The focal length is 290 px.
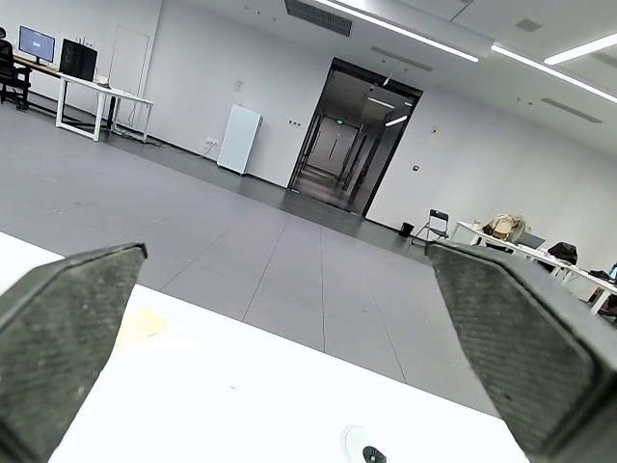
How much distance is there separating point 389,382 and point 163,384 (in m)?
0.322

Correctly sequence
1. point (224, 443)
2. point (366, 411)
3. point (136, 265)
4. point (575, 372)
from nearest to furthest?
point (575, 372) → point (136, 265) → point (224, 443) → point (366, 411)

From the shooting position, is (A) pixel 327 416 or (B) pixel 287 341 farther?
(B) pixel 287 341

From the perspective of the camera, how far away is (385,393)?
424mm

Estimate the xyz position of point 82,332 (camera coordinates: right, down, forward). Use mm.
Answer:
(-50, 21, 67)

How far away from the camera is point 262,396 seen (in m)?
0.347

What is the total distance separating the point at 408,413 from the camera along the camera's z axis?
40.5 centimetres

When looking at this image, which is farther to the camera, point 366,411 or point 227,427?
point 366,411

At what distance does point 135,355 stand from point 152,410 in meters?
0.076

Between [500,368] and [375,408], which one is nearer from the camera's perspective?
[500,368]

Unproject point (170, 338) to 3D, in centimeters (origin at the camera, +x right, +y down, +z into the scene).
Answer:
(-17.0, 12.7, 37.9)

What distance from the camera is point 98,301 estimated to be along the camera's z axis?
73 mm

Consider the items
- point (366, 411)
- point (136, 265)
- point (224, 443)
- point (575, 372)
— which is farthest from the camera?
point (366, 411)

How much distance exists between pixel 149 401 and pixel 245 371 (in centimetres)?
11.1

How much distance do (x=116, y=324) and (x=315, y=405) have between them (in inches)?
13.44

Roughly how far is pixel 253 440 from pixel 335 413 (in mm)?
114

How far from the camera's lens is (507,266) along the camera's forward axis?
64 millimetres

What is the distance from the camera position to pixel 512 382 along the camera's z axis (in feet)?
0.201

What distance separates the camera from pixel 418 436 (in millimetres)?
374

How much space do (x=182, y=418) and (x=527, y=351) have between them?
32.7 centimetres

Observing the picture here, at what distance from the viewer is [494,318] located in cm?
6.5

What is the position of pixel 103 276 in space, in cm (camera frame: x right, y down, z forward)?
(-5.0, 0.9, 7.5)

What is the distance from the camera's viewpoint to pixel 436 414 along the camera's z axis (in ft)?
1.384
